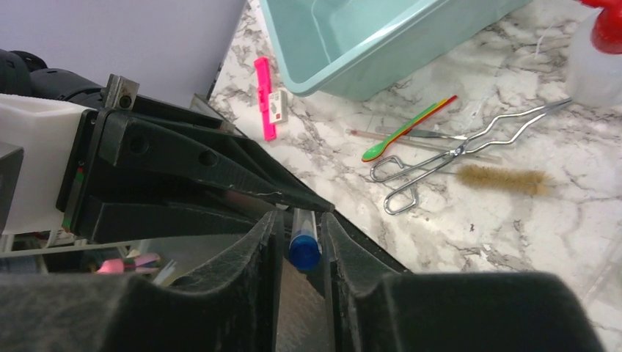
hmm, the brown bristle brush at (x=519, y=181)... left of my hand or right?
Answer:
right
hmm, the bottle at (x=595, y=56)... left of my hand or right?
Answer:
right
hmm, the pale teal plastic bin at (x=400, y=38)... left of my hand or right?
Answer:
right
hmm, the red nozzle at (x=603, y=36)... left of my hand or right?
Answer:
right
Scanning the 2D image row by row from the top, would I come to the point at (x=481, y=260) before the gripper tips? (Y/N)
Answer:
N.
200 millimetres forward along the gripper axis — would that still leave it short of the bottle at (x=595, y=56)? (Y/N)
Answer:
N.
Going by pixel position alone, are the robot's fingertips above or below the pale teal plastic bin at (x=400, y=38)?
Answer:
Below.
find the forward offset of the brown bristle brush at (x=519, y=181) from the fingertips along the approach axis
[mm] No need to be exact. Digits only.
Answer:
139
